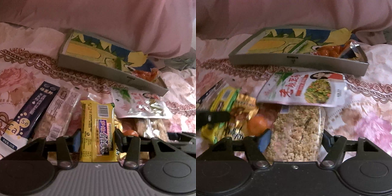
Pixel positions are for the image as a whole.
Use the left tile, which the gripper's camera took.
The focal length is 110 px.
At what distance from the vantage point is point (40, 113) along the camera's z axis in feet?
0.509

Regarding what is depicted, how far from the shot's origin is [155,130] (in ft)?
0.700

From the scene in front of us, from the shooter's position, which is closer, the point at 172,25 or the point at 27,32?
the point at 27,32

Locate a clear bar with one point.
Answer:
[62, 114]

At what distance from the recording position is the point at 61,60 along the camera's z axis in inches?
8.90

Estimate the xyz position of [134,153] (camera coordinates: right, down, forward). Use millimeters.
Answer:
(26, 39, 69)

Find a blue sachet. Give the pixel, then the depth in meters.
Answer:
(32, 114), 0.146 meters

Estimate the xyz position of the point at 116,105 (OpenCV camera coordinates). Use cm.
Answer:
(3.9, 1.6, 23.3)

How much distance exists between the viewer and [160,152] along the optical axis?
6.5cm

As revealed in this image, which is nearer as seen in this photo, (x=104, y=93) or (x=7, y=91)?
(x=7, y=91)

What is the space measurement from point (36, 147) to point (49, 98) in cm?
12.1

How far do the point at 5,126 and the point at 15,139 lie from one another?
3.4 cm

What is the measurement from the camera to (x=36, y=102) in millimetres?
165

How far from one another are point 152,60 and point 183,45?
0.199 m

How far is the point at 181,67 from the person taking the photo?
58.9 centimetres

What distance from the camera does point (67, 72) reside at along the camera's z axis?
25.5 centimetres

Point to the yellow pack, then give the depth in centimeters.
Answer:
[97,129], 13.9 centimeters

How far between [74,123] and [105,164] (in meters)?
0.125

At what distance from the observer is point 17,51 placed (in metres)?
0.198

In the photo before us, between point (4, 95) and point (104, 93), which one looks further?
point (104, 93)
